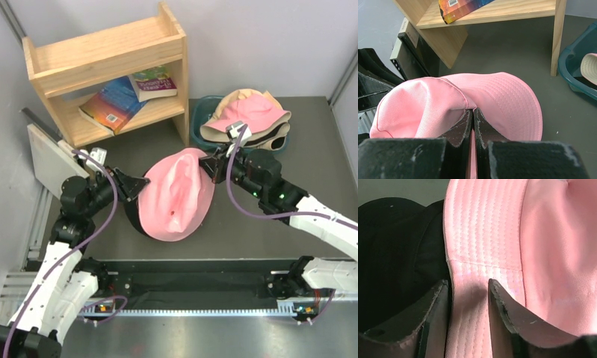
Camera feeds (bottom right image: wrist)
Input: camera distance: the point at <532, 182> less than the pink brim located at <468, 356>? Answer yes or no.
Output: no
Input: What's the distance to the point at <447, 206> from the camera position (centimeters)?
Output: 16.2 centimeters
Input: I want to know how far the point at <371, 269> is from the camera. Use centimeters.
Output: 17.1 centimeters
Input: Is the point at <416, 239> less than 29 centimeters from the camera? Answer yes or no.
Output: yes
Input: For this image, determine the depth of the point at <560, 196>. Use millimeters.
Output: 188 millimeters
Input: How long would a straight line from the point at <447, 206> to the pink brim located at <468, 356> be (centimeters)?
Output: 9.2 centimeters
